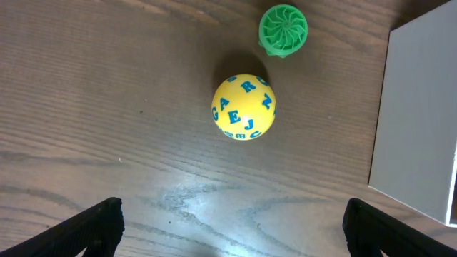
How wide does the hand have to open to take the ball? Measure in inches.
approx. 2.4 in
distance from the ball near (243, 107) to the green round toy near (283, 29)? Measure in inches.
approx. 4.0 in
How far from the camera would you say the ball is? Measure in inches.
approx. 8.2 in
